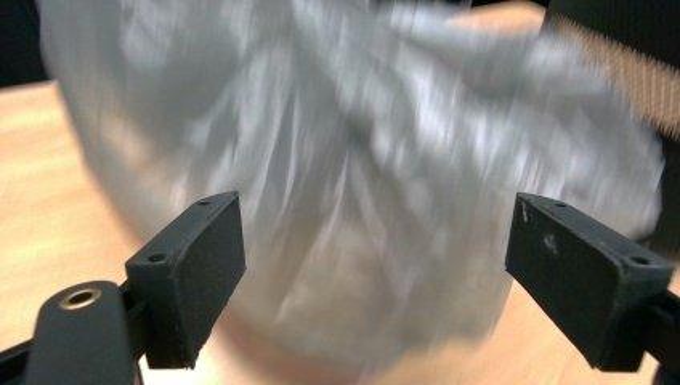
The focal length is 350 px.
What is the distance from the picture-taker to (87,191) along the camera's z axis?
280 mm

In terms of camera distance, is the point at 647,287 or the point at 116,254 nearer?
the point at 647,287

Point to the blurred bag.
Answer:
(361, 161)

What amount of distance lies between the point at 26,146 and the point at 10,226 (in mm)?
96

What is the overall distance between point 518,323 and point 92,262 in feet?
0.942

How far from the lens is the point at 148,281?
62 mm

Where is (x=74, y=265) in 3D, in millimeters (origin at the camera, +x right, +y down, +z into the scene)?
(-182, 50, 236)

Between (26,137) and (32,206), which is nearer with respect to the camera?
(32,206)

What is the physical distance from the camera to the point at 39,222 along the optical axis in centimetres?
25.9

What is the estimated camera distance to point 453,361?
203 mm

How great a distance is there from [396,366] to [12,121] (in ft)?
1.351

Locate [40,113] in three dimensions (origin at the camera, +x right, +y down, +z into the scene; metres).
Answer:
(-0.299, -0.080, 0.345)

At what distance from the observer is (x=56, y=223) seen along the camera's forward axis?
10.16 inches

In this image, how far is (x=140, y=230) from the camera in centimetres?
24.9

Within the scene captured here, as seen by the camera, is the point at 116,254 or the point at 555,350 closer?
the point at 555,350

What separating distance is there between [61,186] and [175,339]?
294 millimetres

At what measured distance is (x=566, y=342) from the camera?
213mm

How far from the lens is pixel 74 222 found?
0.854ft
